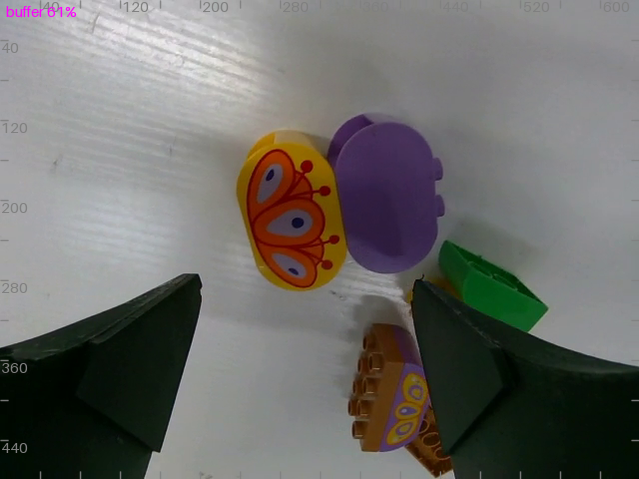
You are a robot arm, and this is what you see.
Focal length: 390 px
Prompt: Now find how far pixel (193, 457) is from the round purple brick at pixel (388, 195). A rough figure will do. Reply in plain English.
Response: distance from the round purple brick at pixel (388, 195) to pixel (193, 457) is roughly 215 mm

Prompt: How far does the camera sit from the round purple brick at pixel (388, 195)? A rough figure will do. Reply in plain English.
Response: The distance between the camera and the round purple brick at pixel (388, 195) comes out to 154 mm.

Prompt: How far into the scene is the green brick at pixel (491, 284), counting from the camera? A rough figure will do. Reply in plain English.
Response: The depth of the green brick at pixel (491, 284) is 176 mm.

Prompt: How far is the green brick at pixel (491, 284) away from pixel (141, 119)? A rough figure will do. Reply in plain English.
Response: Between the green brick at pixel (491, 284) and pixel (141, 119), the distance is 169 mm.

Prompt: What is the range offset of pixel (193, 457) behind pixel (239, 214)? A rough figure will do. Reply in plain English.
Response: The distance from the camera to pixel (193, 457) minus the distance to pixel (239, 214) comes out to 66 mm.

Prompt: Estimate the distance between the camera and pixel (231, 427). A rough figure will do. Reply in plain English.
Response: In this image, the depth of pixel (231, 427) is roughly 242 mm.

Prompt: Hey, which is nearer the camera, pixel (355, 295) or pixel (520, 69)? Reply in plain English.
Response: Between pixel (355, 295) and pixel (520, 69), the one that comes first in depth is pixel (520, 69).

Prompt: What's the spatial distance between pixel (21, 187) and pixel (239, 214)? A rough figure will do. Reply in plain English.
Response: Pixel (21, 187) and pixel (239, 214) sit about 97 mm from each other.

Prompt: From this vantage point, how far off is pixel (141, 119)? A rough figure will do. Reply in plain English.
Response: Relative to the camera, pixel (141, 119) sits at a depth of 165 mm.

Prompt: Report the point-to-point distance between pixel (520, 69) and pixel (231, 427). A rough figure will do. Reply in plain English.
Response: The distance separating pixel (520, 69) and pixel (231, 427) is roughly 248 mm.

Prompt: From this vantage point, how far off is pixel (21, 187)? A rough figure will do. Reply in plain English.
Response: The range from the camera to pixel (21, 187) is 173 mm.

